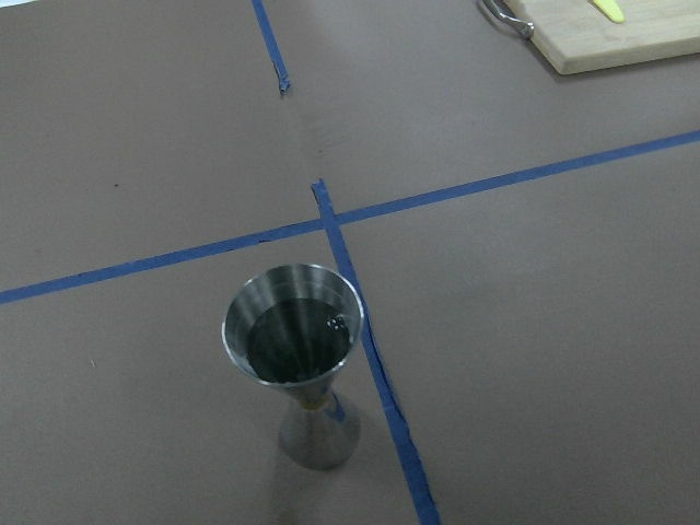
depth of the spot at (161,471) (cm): 25.7
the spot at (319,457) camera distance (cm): 25.6
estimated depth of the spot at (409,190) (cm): 36.5
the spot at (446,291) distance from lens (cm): 31.4
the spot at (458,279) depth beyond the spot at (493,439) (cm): 5.8
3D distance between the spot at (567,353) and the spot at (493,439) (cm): 6.8
